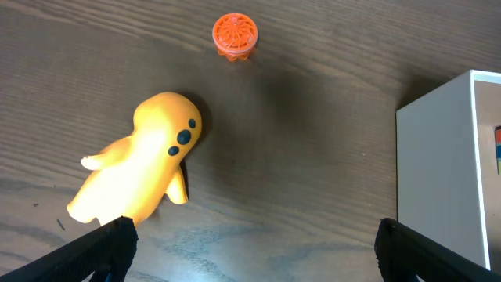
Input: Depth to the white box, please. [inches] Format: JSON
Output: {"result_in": 8.2}
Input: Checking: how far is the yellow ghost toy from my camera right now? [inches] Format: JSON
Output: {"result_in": 8.3}
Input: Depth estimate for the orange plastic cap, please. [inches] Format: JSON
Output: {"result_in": 11.3}
